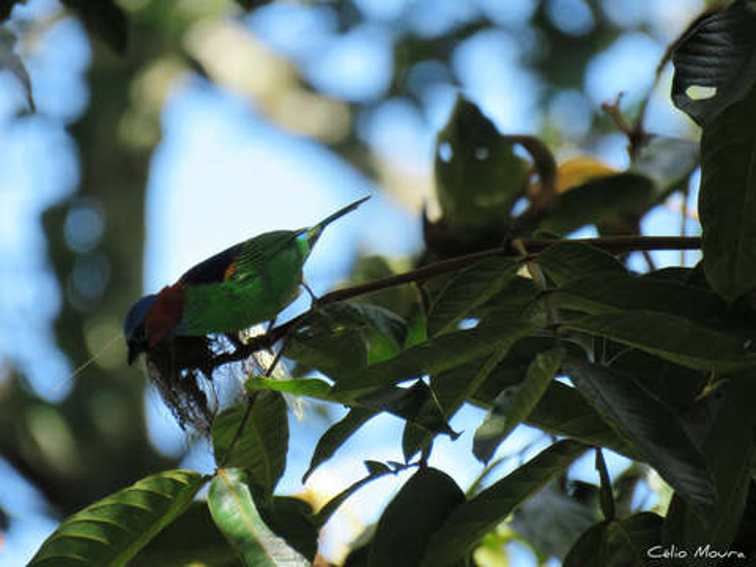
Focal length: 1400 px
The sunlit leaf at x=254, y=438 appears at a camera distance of fifty-nine centimetres.
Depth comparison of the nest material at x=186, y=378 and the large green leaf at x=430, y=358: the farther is the nest material.
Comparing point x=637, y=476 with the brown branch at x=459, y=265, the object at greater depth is point x=637, y=476.
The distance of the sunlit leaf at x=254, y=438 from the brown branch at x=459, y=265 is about eleven centimetres.
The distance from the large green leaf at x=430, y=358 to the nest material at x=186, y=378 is eighteen centimetres.
